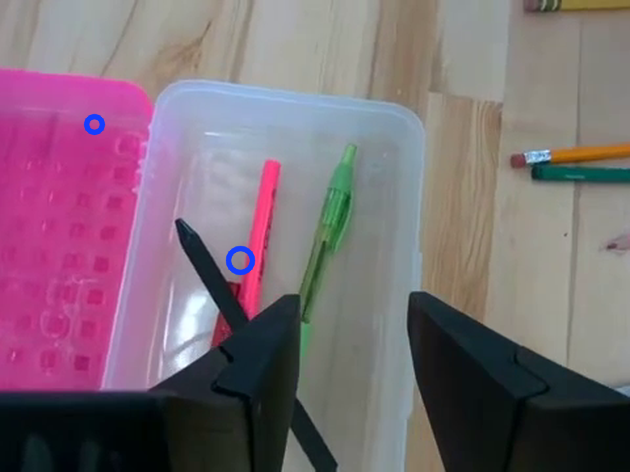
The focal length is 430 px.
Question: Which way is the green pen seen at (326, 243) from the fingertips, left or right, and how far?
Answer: The side offset from the fingertips to the green pen seen at (326, 243) works out to 0.006 m to the left.

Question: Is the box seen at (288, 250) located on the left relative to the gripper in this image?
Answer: yes

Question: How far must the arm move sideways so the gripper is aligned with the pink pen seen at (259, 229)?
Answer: Centering the tool tip on the pink pen seen at (259, 229) calls for a sideways translation of 0.041 m to the left.

